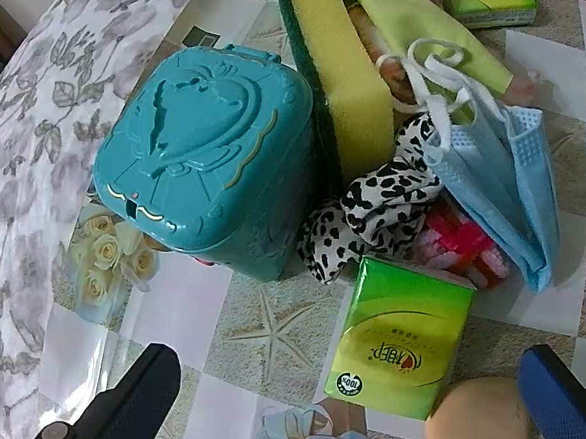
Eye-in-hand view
### Is the green packet at 405,321 more than 3 in in width? (Y/N)
N

### Now determine: the teal container or the green packet at 405,321, which is farther from the camera?
The green packet

### Guess how far the yellow sponge is from the lens. (Unit: inches)
~6.4 in

